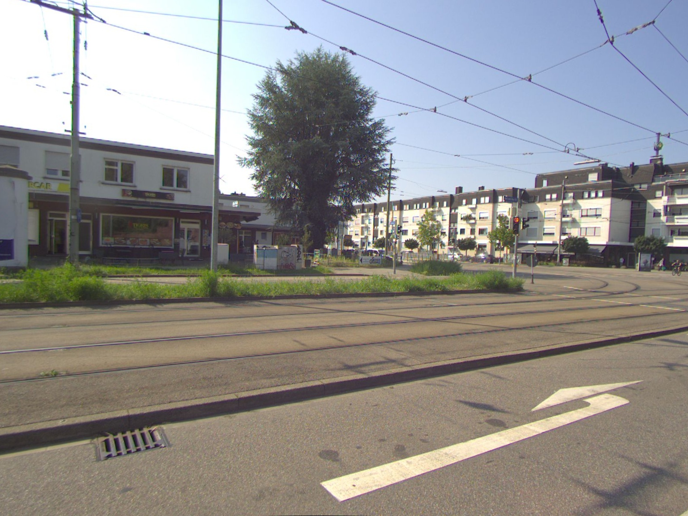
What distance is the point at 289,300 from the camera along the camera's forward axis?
11.2m

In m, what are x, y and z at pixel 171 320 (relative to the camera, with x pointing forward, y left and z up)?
(7.76, 3.24, -1.13)

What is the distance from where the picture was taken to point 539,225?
73.7m

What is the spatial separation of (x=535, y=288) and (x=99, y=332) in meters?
16.7

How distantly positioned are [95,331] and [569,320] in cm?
962

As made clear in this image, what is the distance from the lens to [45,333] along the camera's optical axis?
6.05 meters

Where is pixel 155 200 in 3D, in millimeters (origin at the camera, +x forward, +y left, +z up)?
(25862, 11832, 3444)

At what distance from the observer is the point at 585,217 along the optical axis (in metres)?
68.1

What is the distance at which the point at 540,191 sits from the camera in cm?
7343

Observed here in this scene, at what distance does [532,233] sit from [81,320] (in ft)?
254

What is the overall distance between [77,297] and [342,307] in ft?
19.9

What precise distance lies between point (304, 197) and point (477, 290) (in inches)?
1035

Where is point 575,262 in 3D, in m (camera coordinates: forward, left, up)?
(63.39, -33.47, -0.70)

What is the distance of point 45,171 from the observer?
2278 centimetres

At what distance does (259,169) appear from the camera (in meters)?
40.8

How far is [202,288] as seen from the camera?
10.8 m

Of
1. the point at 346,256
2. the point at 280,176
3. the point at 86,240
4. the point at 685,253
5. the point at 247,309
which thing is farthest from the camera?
the point at 685,253

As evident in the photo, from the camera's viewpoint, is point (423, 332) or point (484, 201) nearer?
point (423, 332)

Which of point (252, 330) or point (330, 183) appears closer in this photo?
point (252, 330)

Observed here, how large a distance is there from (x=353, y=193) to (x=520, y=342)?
3387cm

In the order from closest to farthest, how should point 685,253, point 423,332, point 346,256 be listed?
point 423,332, point 346,256, point 685,253

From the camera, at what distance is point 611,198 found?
66240mm

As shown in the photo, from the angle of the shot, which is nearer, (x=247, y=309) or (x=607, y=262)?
(x=247, y=309)
